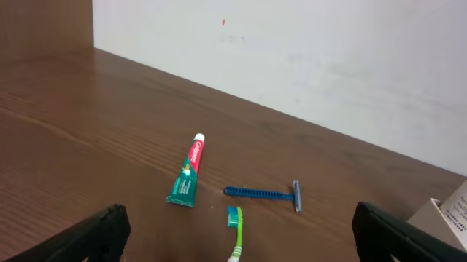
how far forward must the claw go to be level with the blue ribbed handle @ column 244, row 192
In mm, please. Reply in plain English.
193 mm.
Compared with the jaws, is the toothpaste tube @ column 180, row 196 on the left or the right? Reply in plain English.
Looks like left.
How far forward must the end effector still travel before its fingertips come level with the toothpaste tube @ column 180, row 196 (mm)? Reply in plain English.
I'd say 159 mm.
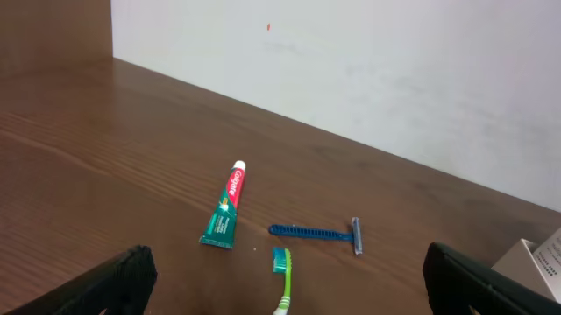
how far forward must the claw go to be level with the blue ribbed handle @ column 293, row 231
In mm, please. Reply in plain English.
193 mm.
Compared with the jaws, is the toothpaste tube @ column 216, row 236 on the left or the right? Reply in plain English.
Looks like left.
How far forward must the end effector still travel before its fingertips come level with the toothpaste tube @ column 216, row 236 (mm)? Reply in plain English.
I'd say 159 mm.
